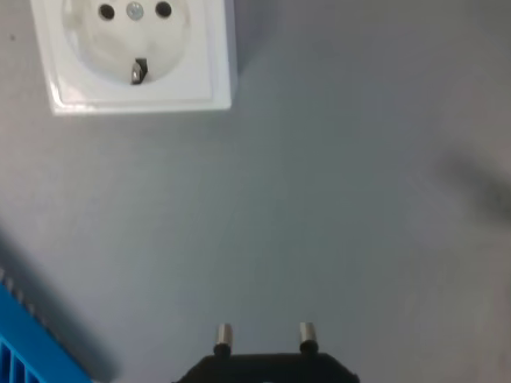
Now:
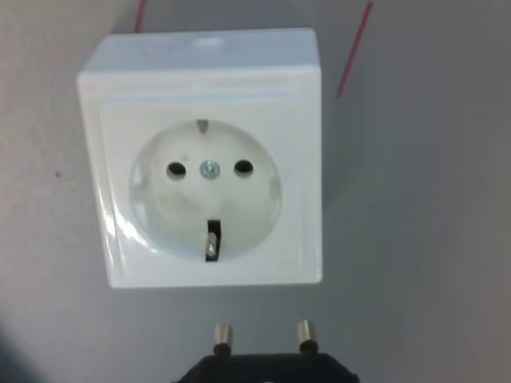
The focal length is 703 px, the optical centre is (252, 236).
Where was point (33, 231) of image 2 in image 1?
out of view
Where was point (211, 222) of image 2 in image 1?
[138, 60]
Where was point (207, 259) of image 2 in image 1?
[132, 83]
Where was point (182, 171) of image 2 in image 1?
[111, 14]
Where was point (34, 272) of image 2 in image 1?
out of view
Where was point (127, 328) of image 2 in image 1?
[79, 186]
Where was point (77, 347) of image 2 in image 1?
[36, 204]
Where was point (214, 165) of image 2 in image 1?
[138, 7]
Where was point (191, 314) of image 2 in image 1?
[135, 172]
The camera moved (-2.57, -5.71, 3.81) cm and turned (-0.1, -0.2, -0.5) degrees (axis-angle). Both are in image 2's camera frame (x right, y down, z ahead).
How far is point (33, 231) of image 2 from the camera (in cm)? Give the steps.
In image 1: out of view, so can't triangulate
Estimated depth ≈ 24.5 cm
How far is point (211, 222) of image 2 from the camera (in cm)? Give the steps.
In image 1: (138, 60)
Lens distortion: small
Corrected for the turn = (138, 60) rotated by (0.1, 0.2, 0.5) degrees = (142, 58)
Disparity in y = 58 - 222 = -164 px
Pixels from centre = 58 - 236 = -178 px
Depth = (focal length * move down - pixels from centre * move ahead) / disparity = (703 * (-5.71) - (-178) * 3.81) / (-164) = (-4014.13 - (-678.18)) / (-164) = -3335.95 / (-164) = 20.3 cm
